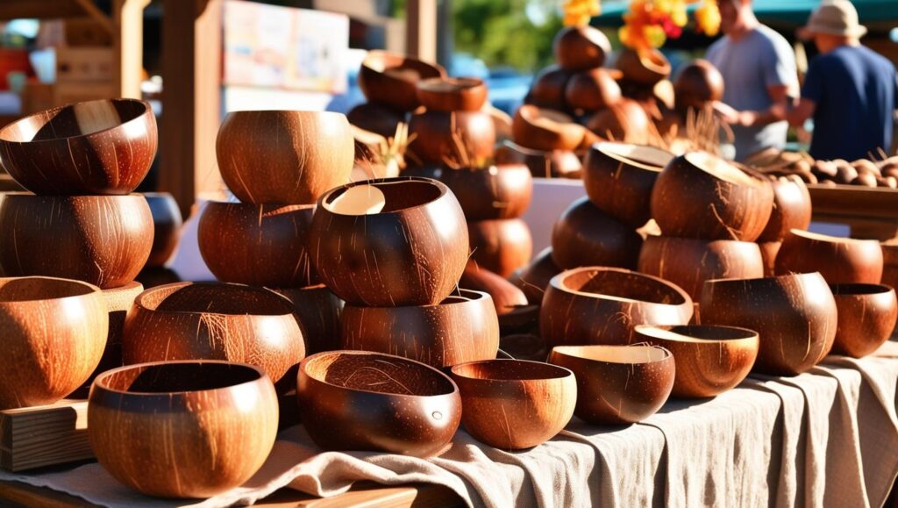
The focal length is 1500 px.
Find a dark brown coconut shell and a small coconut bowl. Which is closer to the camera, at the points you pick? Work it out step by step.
Dark brown coconut shell: at (377, 403), depth ~ 115.7 cm
Small coconut bowl: at (182, 426), depth ~ 105.1 cm
Depths: 105.1 < 115.7
Closer to the camera: small coconut bowl
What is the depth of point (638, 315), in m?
1.45
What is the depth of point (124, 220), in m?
1.33
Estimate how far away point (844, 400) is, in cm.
154.7
